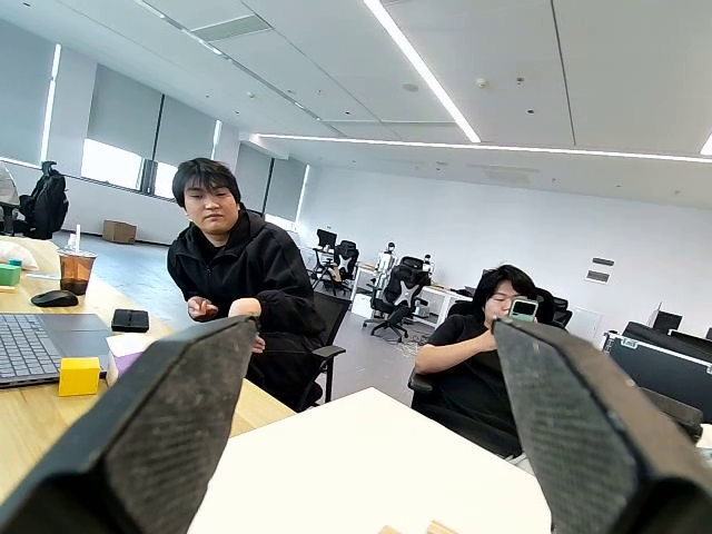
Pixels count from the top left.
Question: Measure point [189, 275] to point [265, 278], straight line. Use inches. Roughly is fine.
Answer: 11

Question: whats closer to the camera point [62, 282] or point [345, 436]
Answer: point [345, 436]

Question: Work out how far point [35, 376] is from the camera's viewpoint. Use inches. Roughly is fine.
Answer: 21

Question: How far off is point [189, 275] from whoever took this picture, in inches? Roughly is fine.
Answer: 44

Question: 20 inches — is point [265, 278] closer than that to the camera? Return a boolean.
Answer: false

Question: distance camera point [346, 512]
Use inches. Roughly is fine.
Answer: 17

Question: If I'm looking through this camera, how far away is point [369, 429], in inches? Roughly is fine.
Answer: 25

